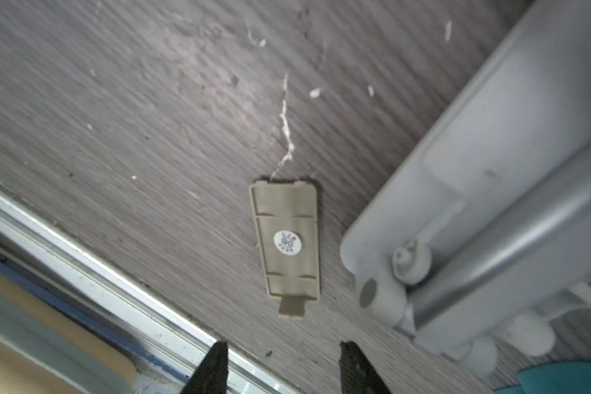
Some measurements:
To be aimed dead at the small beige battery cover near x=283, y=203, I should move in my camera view up.
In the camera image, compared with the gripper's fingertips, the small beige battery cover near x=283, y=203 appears higher.
